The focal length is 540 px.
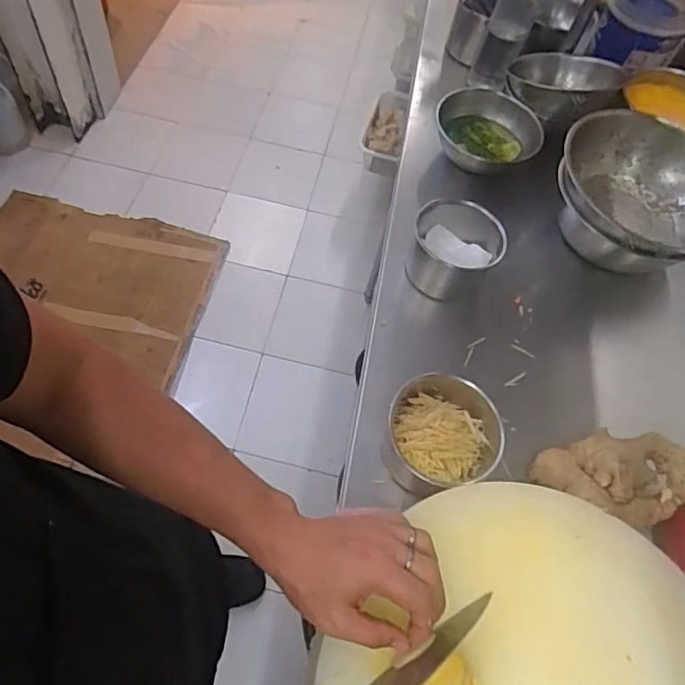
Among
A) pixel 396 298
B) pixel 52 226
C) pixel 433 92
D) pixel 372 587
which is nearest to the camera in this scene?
pixel 372 587

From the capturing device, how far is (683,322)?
3.066 feet

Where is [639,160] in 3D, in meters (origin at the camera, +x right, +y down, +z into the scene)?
(0.446, -0.278, 0.829)

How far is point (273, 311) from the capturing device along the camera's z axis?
1756mm

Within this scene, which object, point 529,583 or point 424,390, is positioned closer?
point 529,583

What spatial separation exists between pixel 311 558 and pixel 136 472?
14.9cm

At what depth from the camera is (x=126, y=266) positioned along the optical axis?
1668 millimetres

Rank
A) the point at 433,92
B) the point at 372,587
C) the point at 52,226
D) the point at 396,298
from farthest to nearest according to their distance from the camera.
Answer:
the point at 52,226, the point at 433,92, the point at 396,298, the point at 372,587

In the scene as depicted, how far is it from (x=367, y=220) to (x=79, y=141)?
109.2cm

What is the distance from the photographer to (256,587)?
1.312 m

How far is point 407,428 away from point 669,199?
1.833 feet

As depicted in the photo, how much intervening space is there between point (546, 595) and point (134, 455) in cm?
36.8

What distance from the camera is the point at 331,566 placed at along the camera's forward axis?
0.421 metres

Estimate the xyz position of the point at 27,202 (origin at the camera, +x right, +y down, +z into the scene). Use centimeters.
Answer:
(-106.2, -47.1, 172.8)

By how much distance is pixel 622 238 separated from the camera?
734 millimetres

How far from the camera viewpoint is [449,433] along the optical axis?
1.989 ft

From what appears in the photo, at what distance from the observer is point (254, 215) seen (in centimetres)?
180.7

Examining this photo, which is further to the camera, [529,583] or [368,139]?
[368,139]

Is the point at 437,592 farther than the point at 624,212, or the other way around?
the point at 624,212

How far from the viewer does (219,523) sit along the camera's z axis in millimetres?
433

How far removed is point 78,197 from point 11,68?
0.478 metres

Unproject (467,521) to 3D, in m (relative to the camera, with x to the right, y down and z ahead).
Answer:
(0.112, 0.161, 0.519)

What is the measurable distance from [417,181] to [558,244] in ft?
0.817
